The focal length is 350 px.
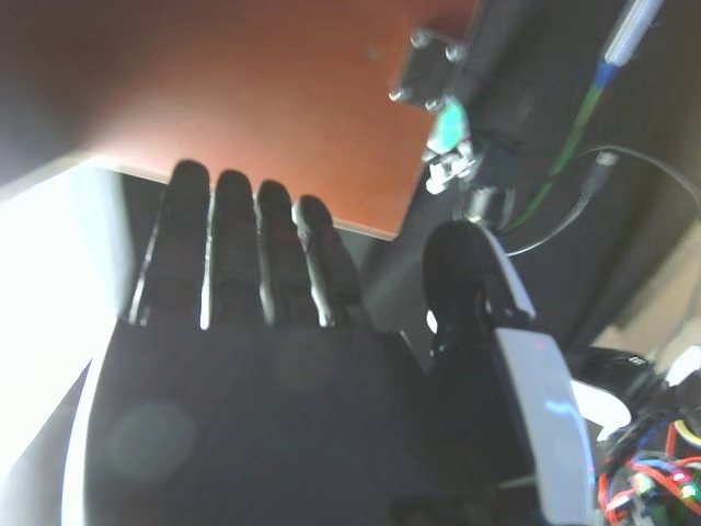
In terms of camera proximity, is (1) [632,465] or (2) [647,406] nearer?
(1) [632,465]

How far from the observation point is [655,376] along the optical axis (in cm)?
42.6

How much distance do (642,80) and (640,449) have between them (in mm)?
866

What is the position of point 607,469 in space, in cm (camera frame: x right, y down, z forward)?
(22.1, 16.2, 28.7)

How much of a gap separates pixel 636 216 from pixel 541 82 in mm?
580

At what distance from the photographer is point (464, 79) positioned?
2.614 feet

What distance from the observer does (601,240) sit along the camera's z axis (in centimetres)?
112.3

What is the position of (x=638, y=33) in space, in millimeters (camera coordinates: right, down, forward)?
(298, -260, 337)

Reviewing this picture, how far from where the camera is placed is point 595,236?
1111 mm

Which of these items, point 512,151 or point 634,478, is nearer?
point 634,478

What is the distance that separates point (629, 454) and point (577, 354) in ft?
0.688

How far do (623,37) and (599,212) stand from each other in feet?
2.773

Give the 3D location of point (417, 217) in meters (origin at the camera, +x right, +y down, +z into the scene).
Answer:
(0.185, -0.184, 0.984)

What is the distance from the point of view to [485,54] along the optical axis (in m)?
0.761

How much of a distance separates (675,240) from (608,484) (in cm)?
123.0

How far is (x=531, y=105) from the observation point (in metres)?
0.820

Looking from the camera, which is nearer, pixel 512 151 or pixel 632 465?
pixel 632 465

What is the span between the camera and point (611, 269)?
3.976ft

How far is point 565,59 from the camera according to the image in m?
0.754

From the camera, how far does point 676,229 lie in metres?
1.068

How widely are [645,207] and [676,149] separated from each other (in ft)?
0.730
